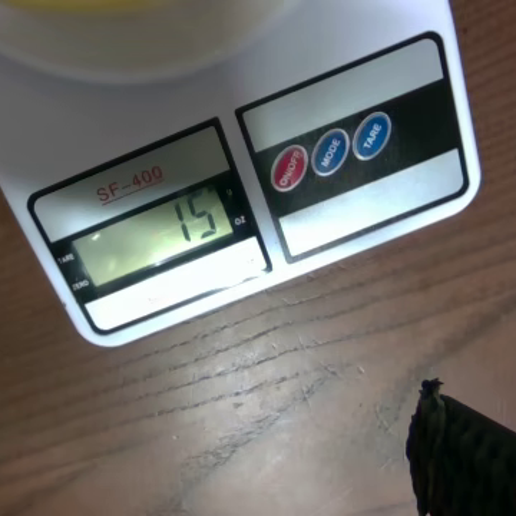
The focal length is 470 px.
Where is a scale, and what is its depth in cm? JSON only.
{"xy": [215, 158], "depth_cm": 15.0}
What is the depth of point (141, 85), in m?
0.14
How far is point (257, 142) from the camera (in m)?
0.15
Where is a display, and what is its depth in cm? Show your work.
Position in the image: (184, 222)
Edge pixels: (85, 265), (223, 208)
Span in pixels = √((223 − 85)² + (265 − 208)²) = 149 px
Physical span ≈ 5.0 cm
Distance = focal length × physical span ÷ span in pixels = 470 × 5.0 ÷ 149 = 15.8 cm
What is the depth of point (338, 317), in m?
0.18
